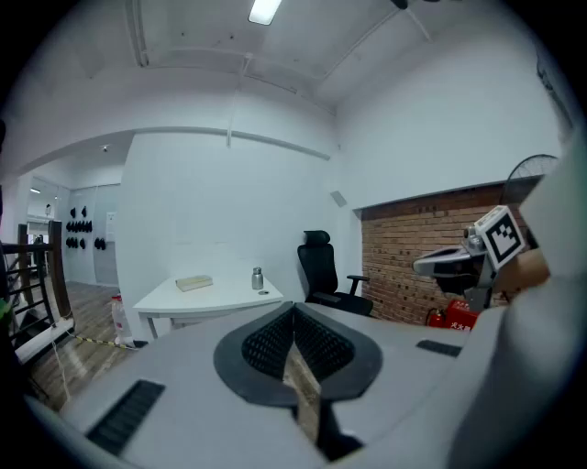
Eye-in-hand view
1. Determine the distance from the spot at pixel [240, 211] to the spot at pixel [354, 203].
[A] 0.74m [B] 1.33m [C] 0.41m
B
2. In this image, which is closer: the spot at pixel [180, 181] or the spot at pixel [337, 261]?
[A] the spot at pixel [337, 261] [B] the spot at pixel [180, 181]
B
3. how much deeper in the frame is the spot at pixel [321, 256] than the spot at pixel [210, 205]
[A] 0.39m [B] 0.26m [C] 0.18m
A
